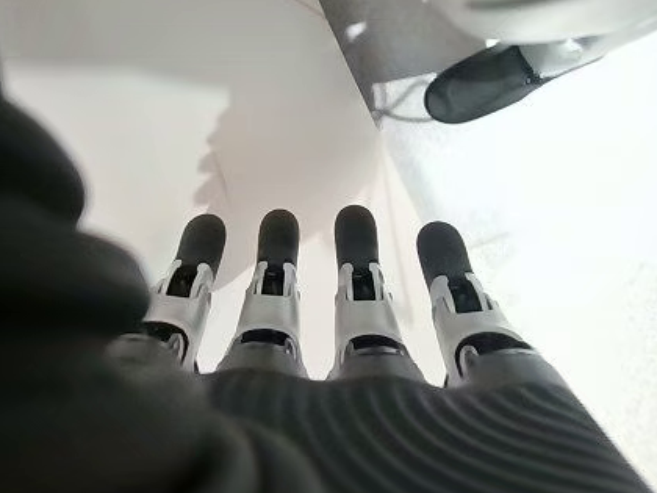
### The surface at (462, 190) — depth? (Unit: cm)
54.9 cm.

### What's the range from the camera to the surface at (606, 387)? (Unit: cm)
Close to 55.8 cm.

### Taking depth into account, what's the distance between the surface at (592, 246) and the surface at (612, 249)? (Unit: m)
0.019 m or so.

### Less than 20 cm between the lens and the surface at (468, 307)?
yes

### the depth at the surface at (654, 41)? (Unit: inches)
About 18.7 in from the camera.

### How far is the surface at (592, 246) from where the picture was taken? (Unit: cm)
Approximately 53.1 cm.

